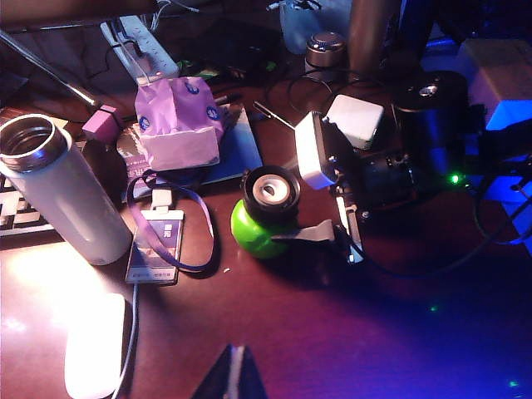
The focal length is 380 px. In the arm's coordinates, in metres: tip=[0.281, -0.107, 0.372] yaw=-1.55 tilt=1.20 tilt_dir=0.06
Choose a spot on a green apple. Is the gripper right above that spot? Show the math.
Green apple: at (253, 234)
Where the gripper would land: below the picture
Gap right in the picture ≈ -0.036 m
Gap up in the picture ≈ 0.212 m
Picture right, in the arm's axes = (cos(yaw), sin(yaw)) = (cos(-1.55), sin(-1.55)) = (0.021, -1.000)
Picture up, in the arm's axes = (-sin(yaw), cos(yaw)) = (1.000, 0.021)
Move = gap right × picture right + gap up × picture up = -0.036 × (0.021, -1.000) + 0.212 × (1.000, 0.021) = (0.211, 0.040) m
New position = tip + move = (0.281, -0.107) + (0.211, 0.040) = (0.492, -0.067) m
Length of the move = √(0.211² + 0.040²) = 0.215 m
Lined up (within 0.02 m)? 0.215 ≥ 0.02, so no
